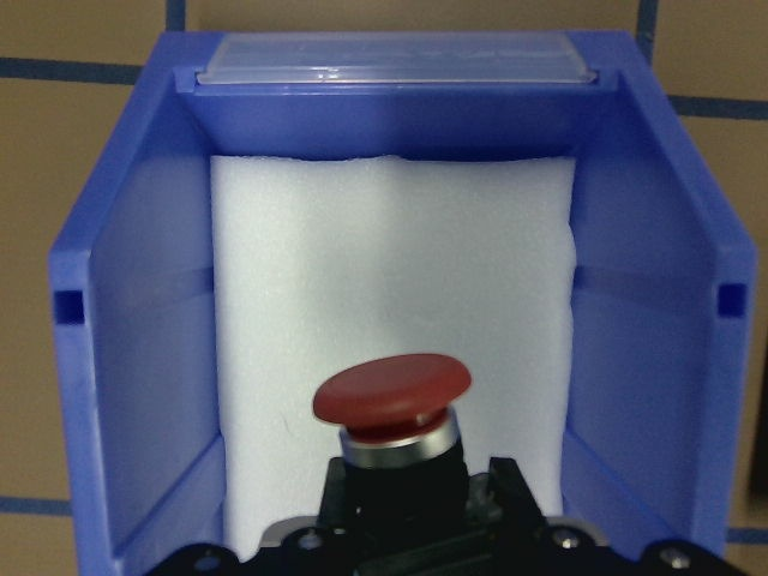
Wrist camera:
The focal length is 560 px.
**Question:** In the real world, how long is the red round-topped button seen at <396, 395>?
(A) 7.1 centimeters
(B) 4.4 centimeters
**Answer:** (B)

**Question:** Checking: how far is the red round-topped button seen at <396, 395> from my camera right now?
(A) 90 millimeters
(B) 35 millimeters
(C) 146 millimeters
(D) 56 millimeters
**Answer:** (C)

